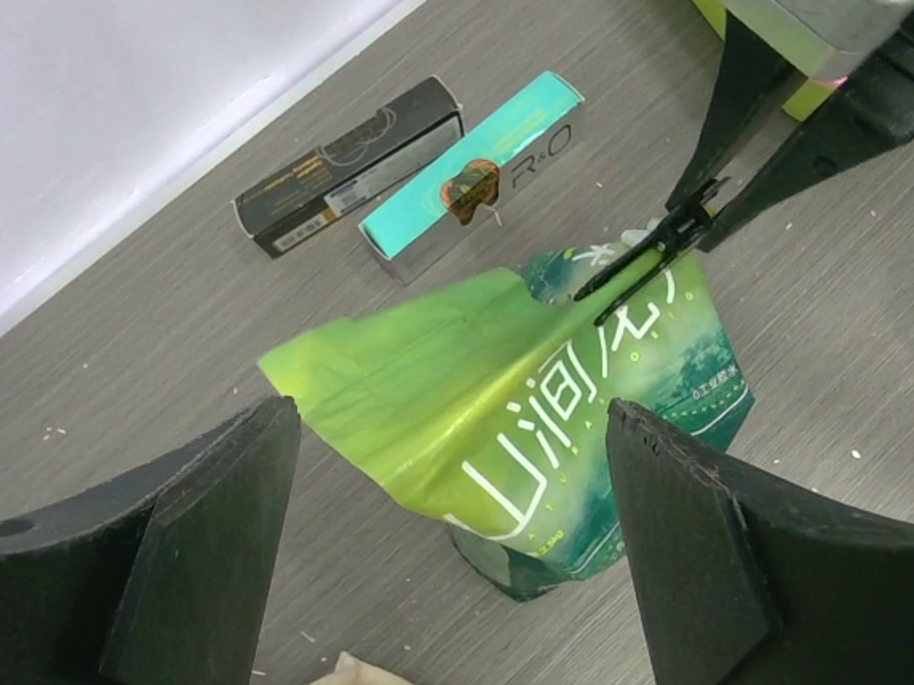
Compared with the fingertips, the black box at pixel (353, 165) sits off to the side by eight centimetres left.
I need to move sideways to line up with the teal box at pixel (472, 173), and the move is one centimetre right.
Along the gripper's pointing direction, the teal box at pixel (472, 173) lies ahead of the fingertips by thirty centimetres.
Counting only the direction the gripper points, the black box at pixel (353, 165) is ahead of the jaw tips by thirty-two centimetres.
